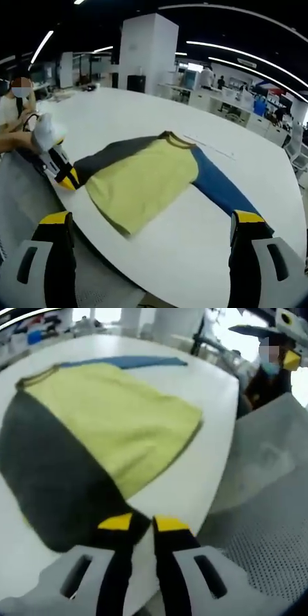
The shirt seen at (105, 430) sits 7in from the camera.
The distance from the camera to the spot at pixel (199, 364) is 19in.
Relative to the camera, the spot at pixel (129, 468) sits at a depth of 6in.
